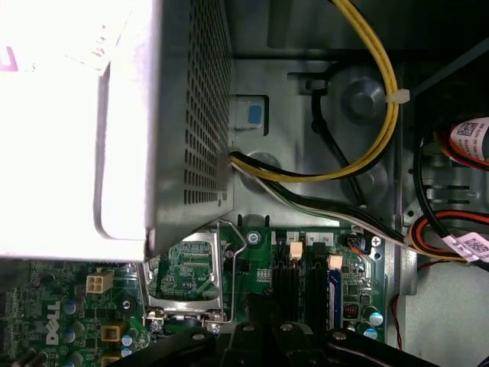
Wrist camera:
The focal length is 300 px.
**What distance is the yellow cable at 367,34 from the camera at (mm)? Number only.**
109

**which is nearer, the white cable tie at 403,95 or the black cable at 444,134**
white cable tie

